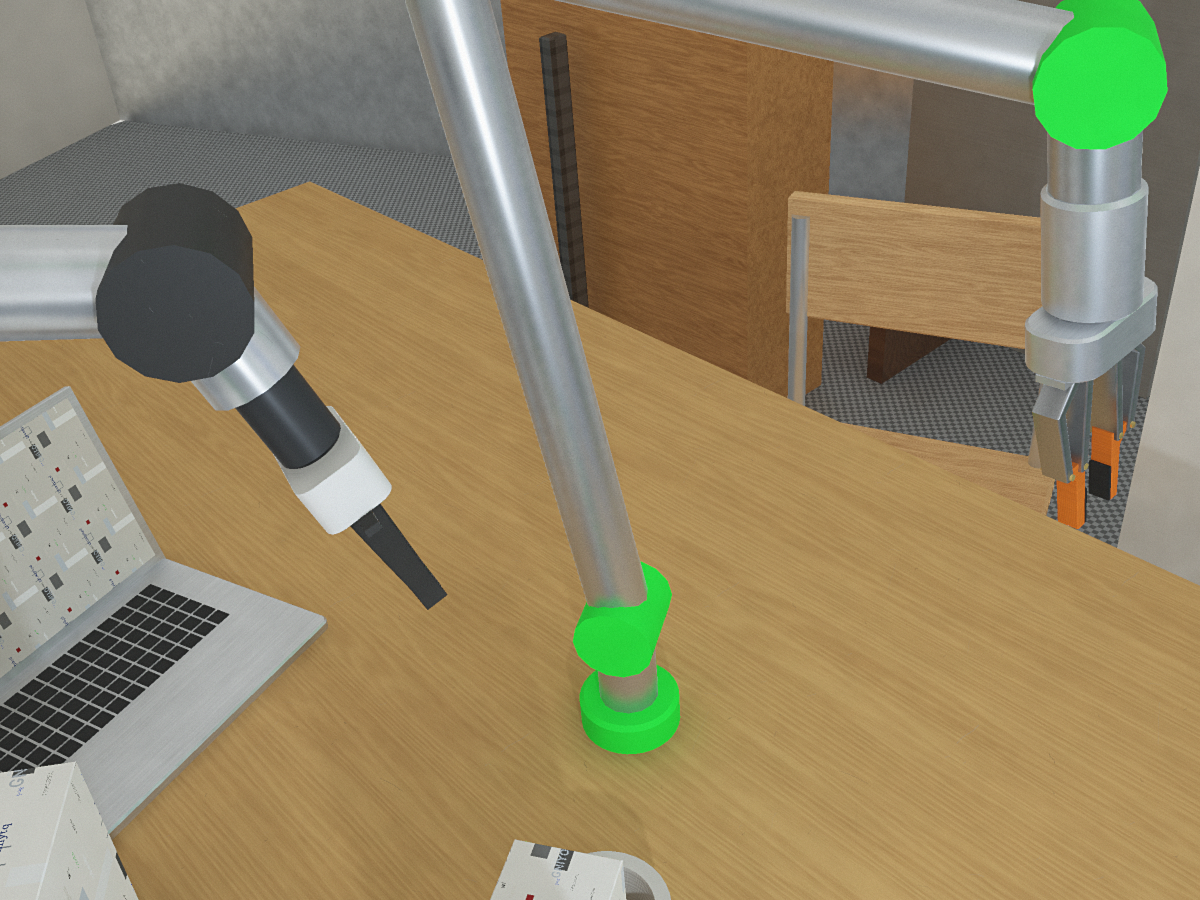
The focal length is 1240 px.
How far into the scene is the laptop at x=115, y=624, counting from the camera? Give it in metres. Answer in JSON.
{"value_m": 1.24}

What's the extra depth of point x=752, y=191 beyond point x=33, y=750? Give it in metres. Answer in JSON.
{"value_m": 1.39}

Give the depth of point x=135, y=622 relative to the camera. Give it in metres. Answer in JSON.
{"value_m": 1.24}

